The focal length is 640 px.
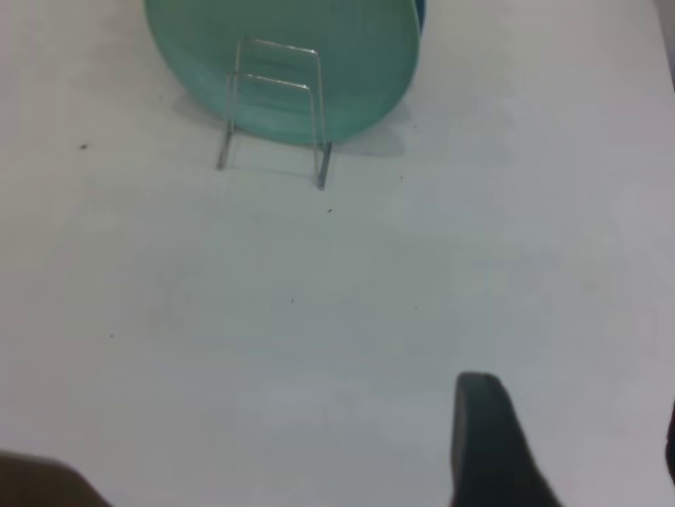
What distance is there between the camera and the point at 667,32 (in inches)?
25.96

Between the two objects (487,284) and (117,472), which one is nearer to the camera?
(117,472)

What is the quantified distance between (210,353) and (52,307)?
11.6 centimetres

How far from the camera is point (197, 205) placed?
1.659ft

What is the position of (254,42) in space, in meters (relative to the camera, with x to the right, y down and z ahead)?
(-0.059, -0.165, 0.493)

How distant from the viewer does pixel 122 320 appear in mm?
451

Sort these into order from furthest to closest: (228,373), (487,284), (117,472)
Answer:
(487,284), (228,373), (117,472)

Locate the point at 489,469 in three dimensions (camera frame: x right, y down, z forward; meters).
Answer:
(0.022, 0.030, 0.091)

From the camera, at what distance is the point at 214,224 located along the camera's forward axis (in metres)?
0.50

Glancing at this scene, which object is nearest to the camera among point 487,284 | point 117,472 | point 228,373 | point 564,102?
point 117,472

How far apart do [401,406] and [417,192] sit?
18.3 cm

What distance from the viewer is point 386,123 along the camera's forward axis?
56.6cm

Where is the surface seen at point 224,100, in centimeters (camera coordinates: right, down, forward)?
(-8.9, -13.0, 53.1)

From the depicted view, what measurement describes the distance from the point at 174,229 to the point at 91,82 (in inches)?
6.81

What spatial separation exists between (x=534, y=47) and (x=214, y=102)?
32.0 centimetres

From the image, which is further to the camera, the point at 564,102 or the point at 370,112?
the point at 564,102

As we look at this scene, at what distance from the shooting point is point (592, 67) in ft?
2.04

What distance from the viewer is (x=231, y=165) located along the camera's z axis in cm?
52.9

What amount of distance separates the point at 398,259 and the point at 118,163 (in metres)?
0.24

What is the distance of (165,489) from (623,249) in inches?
15.15

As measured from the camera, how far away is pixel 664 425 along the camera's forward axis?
442 millimetres

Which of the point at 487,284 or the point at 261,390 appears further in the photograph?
the point at 487,284

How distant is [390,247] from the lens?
1.639 ft
